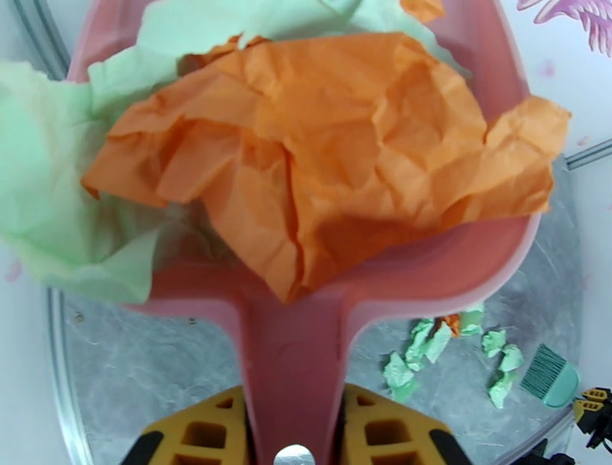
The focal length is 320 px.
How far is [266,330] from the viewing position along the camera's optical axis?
6.8 centimetres

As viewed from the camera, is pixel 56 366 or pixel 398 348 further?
pixel 398 348

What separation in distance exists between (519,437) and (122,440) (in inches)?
29.44

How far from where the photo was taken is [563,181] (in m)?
0.608

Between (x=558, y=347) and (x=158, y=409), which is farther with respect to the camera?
(x=558, y=347)

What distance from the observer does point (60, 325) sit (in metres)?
0.301

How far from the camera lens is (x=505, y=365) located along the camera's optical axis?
0.452 m

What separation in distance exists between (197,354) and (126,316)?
96 mm

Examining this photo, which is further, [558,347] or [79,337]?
[558,347]

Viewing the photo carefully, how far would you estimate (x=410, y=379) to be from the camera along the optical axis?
0.407m

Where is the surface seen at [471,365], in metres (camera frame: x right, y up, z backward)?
(0.285, -0.206, -0.439)

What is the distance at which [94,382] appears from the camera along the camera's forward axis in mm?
302

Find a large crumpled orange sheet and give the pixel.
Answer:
(330, 154)

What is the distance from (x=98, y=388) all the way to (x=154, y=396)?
0.077 metres

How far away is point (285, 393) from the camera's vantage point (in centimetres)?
6.8

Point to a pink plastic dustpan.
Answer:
[436, 280]

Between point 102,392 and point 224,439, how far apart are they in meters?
0.352

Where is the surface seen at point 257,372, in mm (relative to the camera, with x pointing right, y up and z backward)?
(-9, -30, -68)

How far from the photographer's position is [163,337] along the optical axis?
33.6 cm
